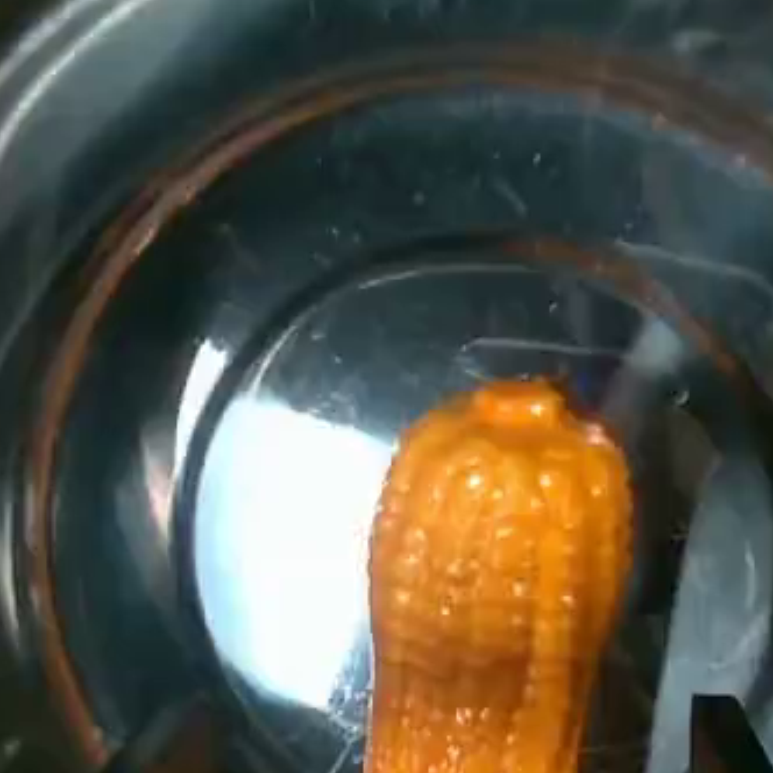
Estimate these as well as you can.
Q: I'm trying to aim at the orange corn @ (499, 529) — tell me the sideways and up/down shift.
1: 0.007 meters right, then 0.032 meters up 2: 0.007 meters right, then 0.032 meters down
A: 1
